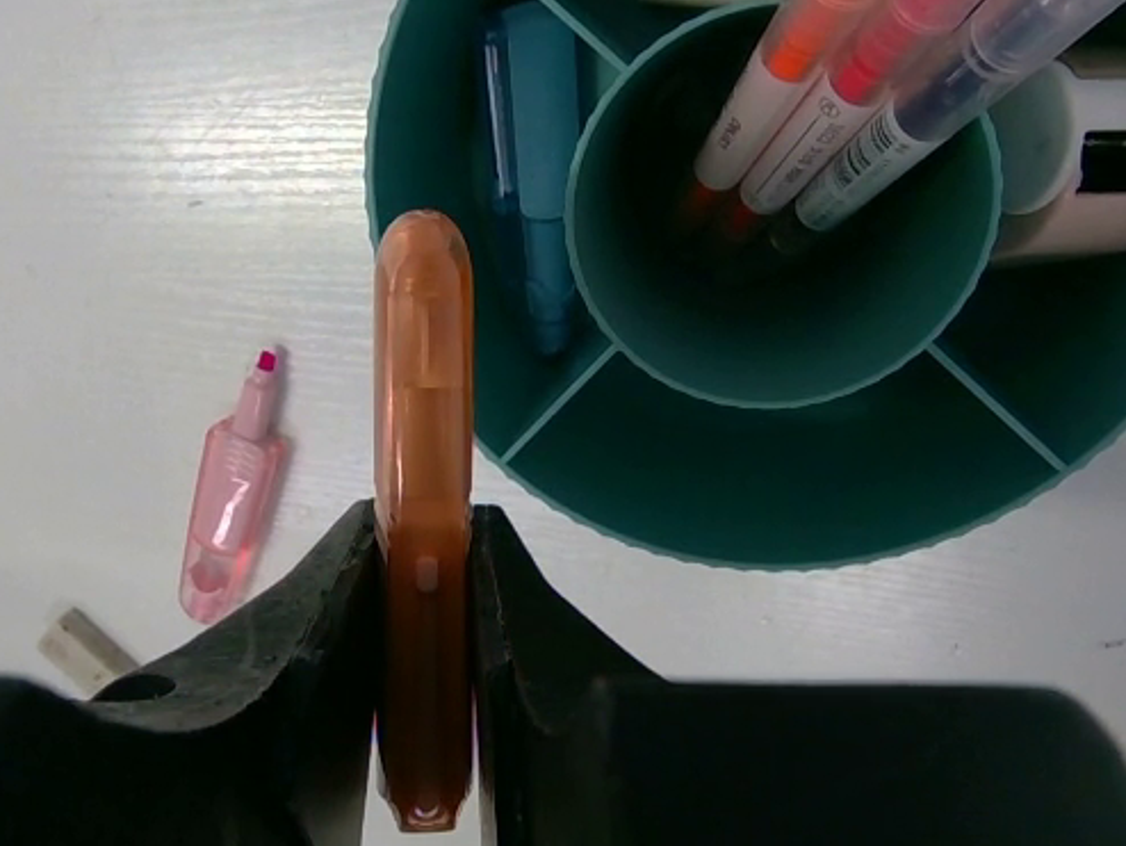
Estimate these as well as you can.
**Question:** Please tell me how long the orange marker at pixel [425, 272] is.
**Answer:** approximately 3.2 inches

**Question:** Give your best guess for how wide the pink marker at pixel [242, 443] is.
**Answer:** approximately 1.0 inches

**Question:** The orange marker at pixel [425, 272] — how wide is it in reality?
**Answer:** approximately 0.5 inches

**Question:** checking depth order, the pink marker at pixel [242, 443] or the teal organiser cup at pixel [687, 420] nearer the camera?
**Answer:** the teal organiser cup

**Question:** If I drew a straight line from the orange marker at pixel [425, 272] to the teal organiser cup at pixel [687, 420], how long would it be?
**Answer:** approximately 5.5 inches

